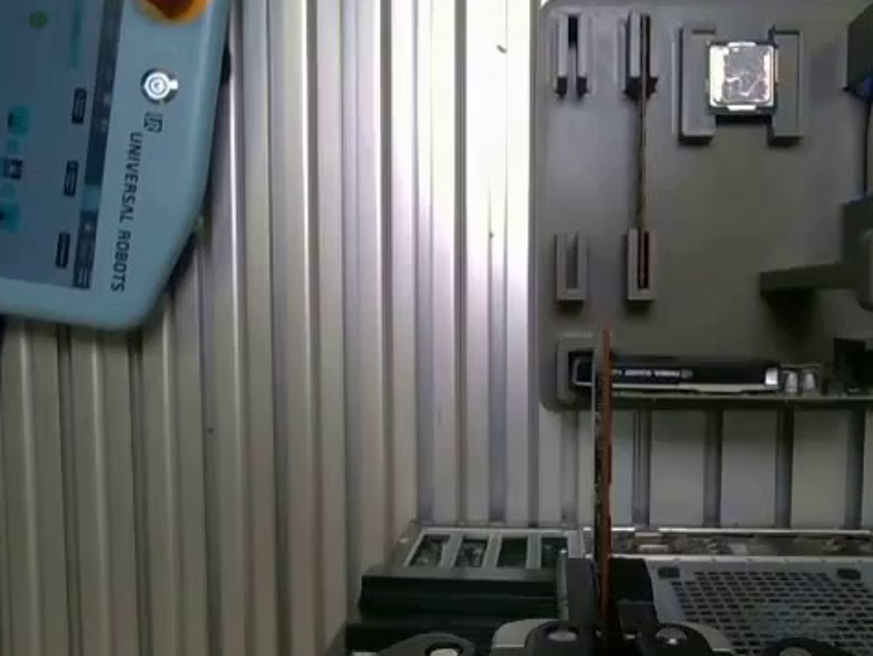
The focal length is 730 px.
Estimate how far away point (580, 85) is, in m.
0.374
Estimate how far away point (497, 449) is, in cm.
39.9
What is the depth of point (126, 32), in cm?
35.3
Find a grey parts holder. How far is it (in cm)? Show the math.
Location: (750, 182)
Edges: (534, 207), (862, 153)
Apparent size = sqrt((862 - 534)**2 + (207 - 153)**2) = 332 px
Real size ~ 17.5 cm
Depth = focal length * real size / apparent size = 730 * 17.5 / 332 = 38.5 cm
